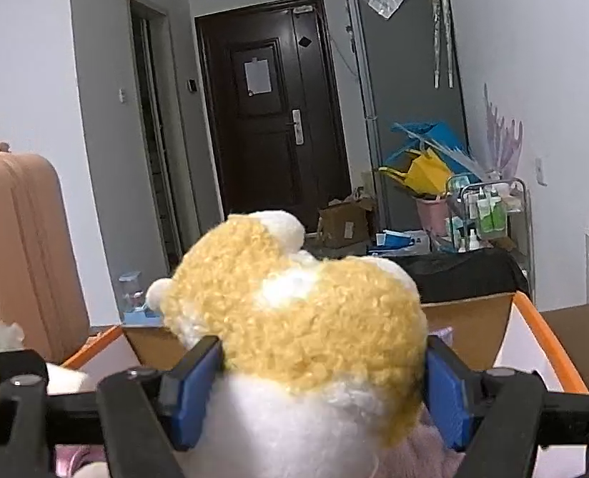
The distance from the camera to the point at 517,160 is 1940 mm.
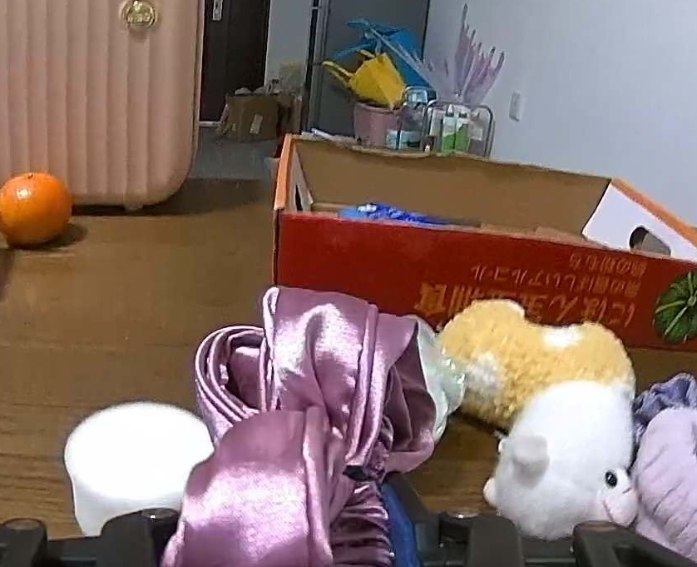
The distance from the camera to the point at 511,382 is 283 mm.
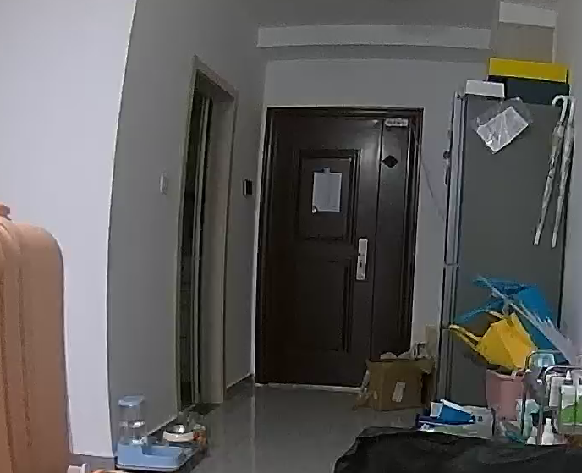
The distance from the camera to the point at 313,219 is 4852 mm.
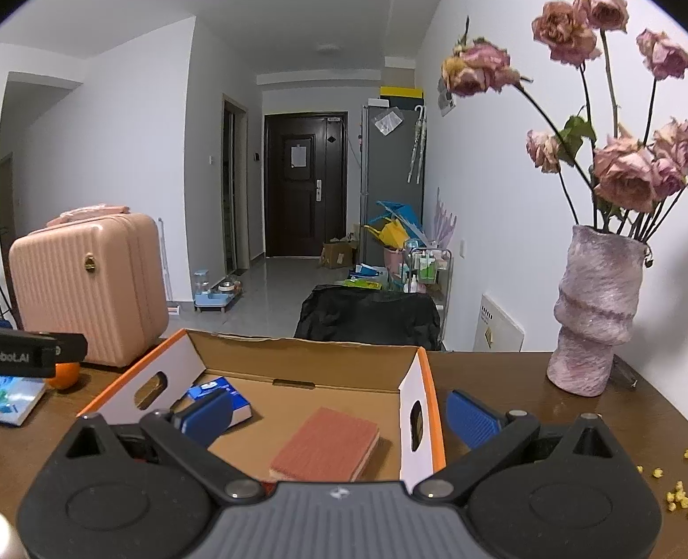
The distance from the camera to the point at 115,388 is 280 mm.
